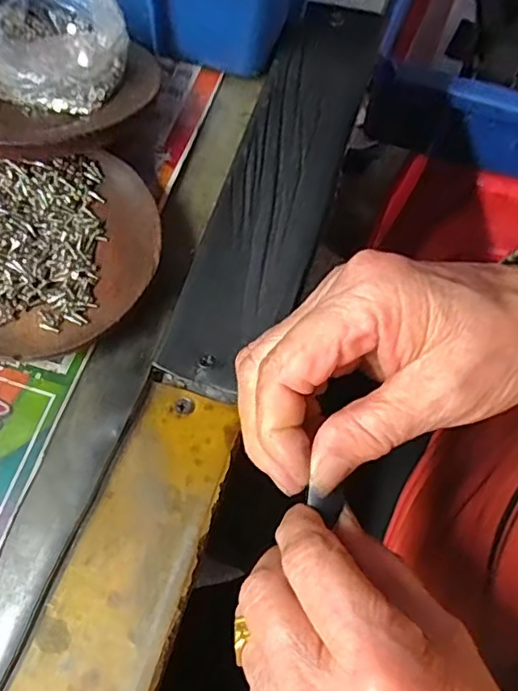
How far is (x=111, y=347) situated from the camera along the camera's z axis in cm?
25.1

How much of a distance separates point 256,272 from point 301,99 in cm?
10.2

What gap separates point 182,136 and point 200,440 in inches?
6.42

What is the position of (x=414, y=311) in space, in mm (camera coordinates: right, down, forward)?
(47, -9, 187)

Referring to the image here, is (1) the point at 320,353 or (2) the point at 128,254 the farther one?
(2) the point at 128,254

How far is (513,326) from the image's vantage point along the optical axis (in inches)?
7.58

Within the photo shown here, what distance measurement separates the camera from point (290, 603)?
0.16 meters

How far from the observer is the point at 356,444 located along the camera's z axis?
0.638ft

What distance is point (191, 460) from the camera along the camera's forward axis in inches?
9.28

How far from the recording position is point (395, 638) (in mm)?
145

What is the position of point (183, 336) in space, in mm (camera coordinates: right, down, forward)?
(-34, -3, 248)

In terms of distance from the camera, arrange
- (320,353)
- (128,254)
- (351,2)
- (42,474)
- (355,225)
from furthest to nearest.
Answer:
(355,225) > (351,2) > (128,254) > (42,474) > (320,353)

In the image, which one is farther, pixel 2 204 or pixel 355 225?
pixel 355 225

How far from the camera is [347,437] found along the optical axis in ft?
0.64

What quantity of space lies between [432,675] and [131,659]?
114mm

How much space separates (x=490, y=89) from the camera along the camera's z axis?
1.390 ft

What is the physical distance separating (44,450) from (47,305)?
0.220 feet

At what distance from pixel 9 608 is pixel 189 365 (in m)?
0.13

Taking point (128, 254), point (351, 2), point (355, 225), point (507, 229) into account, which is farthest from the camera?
point (355, 225)

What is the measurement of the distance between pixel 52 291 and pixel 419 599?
0.649 feet

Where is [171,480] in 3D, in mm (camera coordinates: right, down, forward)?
(-38, 58, 230)

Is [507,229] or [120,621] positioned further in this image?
[507,229]

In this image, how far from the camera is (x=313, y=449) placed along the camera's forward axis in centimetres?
19.7
